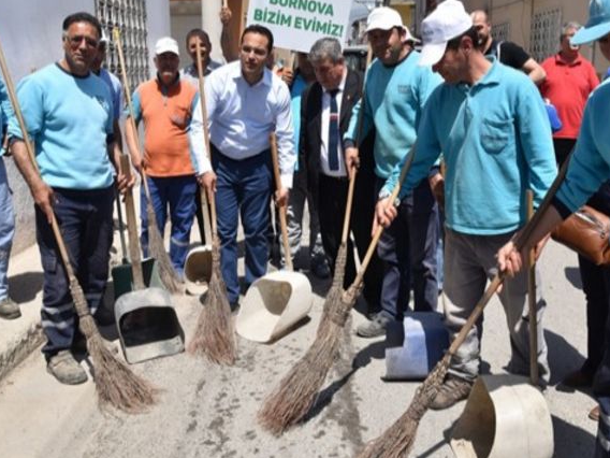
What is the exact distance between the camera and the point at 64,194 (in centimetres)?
394

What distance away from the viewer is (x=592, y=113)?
7.89 feet

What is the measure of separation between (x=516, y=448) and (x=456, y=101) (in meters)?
1.59

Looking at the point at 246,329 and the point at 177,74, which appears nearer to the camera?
the point at 246,329

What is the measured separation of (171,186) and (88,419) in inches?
96.7

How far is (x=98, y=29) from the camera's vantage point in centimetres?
390

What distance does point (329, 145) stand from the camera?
16.5 feet

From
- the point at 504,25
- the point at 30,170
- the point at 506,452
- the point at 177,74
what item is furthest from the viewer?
the point at 504,25

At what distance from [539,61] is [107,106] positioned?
45.5 feet

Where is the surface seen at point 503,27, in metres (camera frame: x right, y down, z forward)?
(5.65, -5.74, 19.36)

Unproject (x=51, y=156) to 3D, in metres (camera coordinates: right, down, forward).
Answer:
(-1.43, -0.41, 3.91)

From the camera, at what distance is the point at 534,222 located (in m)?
2.66

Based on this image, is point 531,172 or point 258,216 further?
point 258,216

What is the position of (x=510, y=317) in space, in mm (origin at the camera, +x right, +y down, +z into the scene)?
(1039, 448, 3420)

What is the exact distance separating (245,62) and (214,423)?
234 cm

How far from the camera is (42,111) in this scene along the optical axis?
12.6 ft

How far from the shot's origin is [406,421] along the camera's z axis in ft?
9.08

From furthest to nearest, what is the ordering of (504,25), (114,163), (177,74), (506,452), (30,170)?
(504,25)
(177,74)
(114,163)
(30,170)
(506,452)

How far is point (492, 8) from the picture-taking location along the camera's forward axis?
2058cm

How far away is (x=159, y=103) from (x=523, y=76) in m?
3.36

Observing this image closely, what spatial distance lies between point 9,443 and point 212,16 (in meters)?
7.22

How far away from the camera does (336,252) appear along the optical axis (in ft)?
17.7
